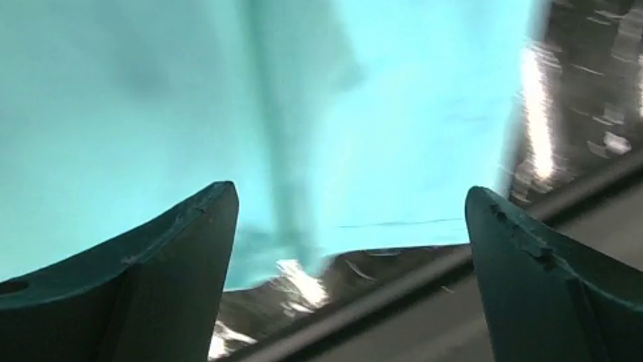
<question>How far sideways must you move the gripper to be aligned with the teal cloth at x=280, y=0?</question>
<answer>Left 2.4 cm.</answer>
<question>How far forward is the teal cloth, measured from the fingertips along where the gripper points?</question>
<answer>Approx. 6.4 cm.</answer>
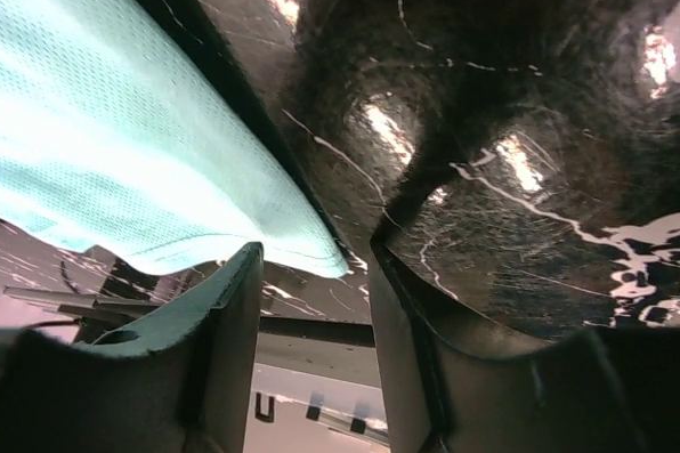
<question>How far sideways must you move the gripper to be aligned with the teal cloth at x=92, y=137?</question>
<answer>Left 6.2 cm.</answer>
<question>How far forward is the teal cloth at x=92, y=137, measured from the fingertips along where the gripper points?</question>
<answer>Approx. 1.1 cm.</answer>
